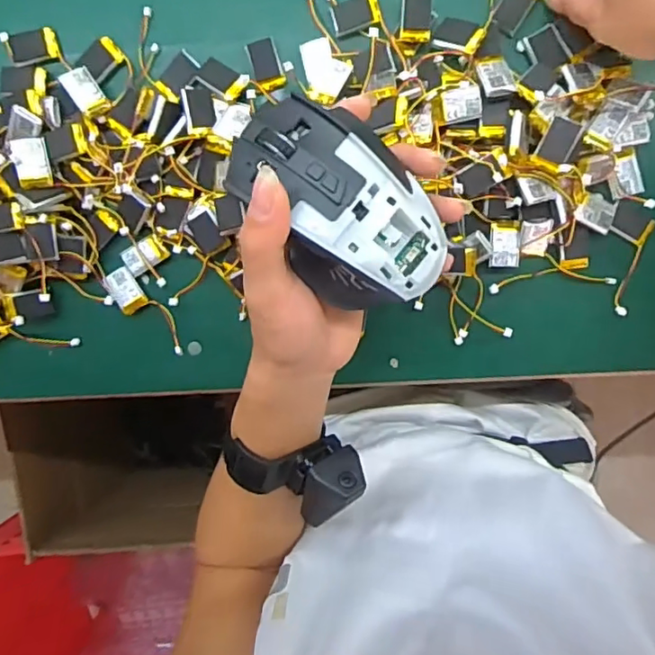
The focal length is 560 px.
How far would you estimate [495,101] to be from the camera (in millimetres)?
370

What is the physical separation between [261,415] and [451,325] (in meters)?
0.155

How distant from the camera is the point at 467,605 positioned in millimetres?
335

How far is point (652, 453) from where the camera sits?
126.3 centimetres

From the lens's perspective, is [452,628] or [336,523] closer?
[452,628]

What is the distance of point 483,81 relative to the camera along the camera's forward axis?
1.177 ft

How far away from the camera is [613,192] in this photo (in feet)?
1.271

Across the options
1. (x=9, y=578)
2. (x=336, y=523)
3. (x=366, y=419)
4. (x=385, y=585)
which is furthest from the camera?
(x=9, y=578)

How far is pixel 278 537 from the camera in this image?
1.351ft

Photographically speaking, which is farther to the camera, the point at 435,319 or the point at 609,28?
the point at 435,319

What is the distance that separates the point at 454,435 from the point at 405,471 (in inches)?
2.11

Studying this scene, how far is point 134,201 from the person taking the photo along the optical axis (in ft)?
1.310

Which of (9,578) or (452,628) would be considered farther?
(9,578)

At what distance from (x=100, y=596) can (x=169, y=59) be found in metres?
1.254

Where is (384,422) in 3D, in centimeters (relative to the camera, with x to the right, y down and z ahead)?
(5.3, 8.7, 52.0)

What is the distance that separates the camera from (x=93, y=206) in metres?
0.409

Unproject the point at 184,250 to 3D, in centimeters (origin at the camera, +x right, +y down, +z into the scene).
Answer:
(-10.3, -5.6, 40.9)

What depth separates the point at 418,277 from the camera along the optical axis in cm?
28.4

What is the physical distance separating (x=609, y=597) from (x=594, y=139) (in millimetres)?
277

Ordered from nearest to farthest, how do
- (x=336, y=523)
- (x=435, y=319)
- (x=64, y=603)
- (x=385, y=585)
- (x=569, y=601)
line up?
(x=569, y=601)
(x=385, y=585)
(x=435, y=319)
(x=336, y=523)
(x=64, y=603)

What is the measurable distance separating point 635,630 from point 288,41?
0.402 meters

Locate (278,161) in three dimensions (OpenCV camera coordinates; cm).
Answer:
(-2.3, -7.7, 26.3)

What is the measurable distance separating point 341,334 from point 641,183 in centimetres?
23.7
